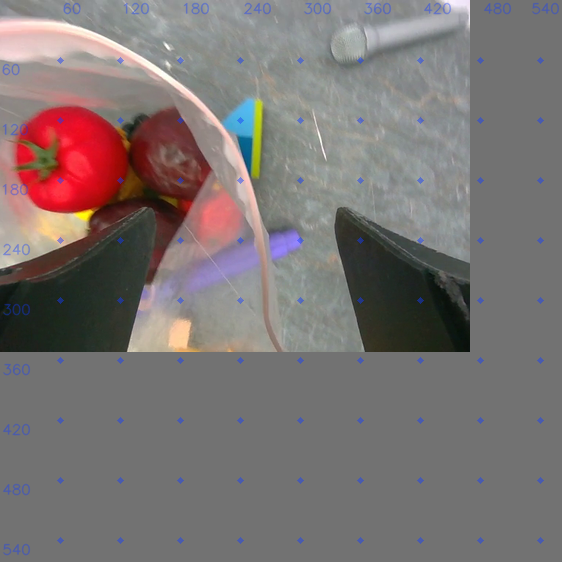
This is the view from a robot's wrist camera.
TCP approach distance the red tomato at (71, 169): 2.4 inches
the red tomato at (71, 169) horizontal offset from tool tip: 4.7 inches left
